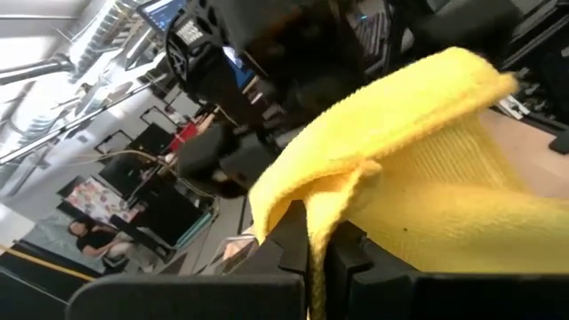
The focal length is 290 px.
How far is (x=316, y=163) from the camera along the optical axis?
0.086 m

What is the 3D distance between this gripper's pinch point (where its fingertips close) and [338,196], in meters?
0.028

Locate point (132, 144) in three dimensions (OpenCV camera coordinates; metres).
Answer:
(-2.587, -0.312, 4.830)

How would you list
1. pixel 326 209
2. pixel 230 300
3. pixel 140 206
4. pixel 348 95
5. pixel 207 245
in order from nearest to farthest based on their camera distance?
pixel 230 300 < pixel 326 209 < pixel 348 95 < pixel 207 245 < pixel 140 206

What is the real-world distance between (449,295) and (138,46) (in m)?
5.801

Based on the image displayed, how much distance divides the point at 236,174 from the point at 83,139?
17.496 feet

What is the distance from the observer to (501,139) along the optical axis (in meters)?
0.459

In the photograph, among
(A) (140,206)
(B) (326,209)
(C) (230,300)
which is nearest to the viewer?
(C) (230,300)

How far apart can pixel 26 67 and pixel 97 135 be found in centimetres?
122.7

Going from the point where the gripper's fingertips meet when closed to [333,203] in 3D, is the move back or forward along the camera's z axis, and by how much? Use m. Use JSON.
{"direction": "back", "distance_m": 0.026}

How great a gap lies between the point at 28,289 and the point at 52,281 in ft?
0.660

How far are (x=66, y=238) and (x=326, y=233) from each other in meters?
4.511

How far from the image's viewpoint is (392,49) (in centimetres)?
53.8

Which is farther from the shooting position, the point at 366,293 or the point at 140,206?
the point at 140,206

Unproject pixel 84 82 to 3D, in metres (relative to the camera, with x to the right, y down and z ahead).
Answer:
(-3.230, -1.289, 4.550)

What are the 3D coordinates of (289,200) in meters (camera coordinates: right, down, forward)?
(0.001, 0.012, 0.093)

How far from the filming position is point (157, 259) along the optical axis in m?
4.565

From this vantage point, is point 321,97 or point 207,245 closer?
point 321,97

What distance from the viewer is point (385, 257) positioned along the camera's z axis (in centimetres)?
6.2

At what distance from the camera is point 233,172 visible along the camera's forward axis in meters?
0.173

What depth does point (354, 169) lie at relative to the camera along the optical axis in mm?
85

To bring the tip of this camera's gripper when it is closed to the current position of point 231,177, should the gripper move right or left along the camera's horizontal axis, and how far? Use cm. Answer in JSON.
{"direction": "left", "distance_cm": 4.3}

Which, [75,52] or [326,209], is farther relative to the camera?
[75,52]

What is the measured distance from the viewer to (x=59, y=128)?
14.145 ft

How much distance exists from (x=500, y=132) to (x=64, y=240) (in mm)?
4466

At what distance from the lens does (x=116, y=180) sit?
451.1 centimetres

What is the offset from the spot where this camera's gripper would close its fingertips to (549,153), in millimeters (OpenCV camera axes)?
(347, -32, 277)
